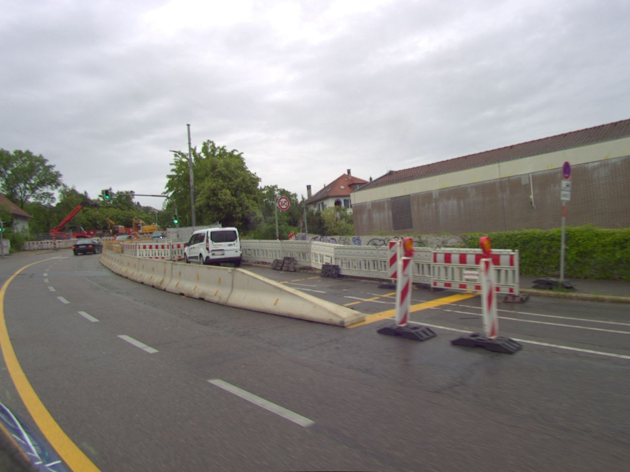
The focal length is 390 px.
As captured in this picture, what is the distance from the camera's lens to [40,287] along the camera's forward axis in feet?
46.6

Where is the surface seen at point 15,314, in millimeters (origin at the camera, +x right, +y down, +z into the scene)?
(-6445, 1658, 8788)

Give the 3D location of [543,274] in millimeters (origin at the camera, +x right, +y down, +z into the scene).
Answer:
(6473, 1072, 10847)

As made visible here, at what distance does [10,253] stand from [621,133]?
54.6 meters

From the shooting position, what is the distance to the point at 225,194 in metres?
31.4

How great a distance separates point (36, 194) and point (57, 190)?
3.28 metres

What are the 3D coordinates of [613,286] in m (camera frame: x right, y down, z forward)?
(6.94, 1.15, 8.83)

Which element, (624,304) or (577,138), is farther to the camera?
(577,138)

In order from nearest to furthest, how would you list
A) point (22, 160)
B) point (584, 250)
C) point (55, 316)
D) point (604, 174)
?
point (55, 316) → point (584, 250) → point (604, 174) → point (22, 160)

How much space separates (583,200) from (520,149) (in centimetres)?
661

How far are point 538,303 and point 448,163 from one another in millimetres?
20811

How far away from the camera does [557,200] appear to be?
18.5 meters

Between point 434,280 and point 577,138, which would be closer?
point 434,280

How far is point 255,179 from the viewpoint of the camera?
3666cm

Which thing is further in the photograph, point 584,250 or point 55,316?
point 584,250

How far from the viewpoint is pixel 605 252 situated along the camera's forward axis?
975 cm

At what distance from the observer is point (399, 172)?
3098 cm

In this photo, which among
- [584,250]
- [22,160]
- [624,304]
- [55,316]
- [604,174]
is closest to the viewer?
[624,304]

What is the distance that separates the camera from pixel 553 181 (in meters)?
18.6

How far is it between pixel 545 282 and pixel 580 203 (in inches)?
461

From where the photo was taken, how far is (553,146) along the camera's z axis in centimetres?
2046

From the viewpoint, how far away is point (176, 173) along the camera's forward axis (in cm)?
4845

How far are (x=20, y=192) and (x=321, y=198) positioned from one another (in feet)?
185
